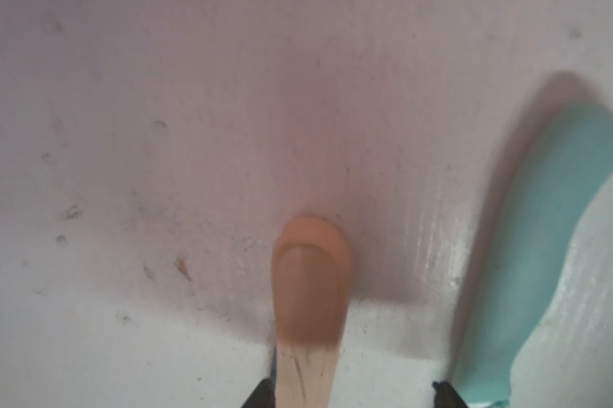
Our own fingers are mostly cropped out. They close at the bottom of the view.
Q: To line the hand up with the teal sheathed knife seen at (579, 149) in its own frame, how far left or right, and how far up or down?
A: 5.1cm right, 7.2cm up
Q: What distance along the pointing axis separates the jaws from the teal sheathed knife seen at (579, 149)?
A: 0.6cm
